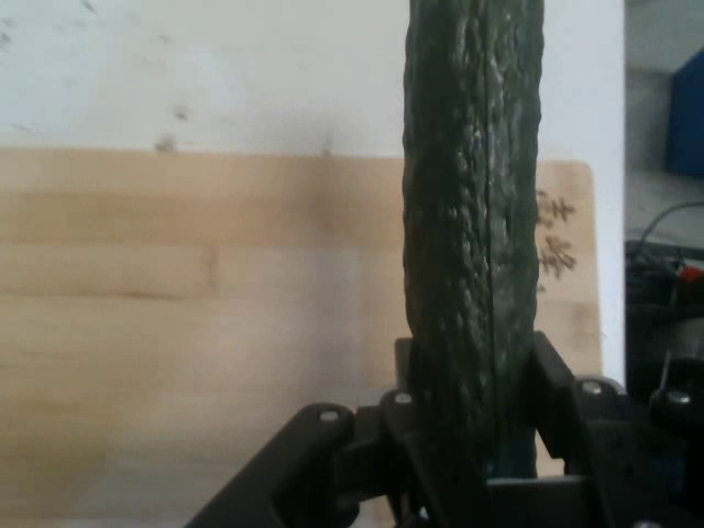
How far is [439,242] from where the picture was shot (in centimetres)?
15.0

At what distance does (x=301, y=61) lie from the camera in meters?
0.31

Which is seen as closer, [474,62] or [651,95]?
[474,62]

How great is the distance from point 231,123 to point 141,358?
0.12 meters

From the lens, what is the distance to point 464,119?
146 millimetres

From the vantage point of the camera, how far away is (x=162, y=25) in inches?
12.36

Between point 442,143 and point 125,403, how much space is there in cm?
15.3

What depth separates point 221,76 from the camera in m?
0.31

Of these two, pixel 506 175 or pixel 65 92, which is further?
pixel 65 92

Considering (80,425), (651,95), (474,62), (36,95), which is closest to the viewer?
(474,62)

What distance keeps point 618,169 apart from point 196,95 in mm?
197

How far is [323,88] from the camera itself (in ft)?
1.01

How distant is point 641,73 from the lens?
121.7cm

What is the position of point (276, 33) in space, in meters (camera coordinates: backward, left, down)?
(-0.314, 0.036, -0.108)

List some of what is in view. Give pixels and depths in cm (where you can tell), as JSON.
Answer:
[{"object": "board", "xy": [197, 308]}, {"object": "cucumber", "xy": [473, 219], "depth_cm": 14.7}]

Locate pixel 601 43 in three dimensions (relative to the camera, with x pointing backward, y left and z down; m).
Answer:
(-0.320, -0.118, -0.105)

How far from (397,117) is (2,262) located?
17.5 centimetres

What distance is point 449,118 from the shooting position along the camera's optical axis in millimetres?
147
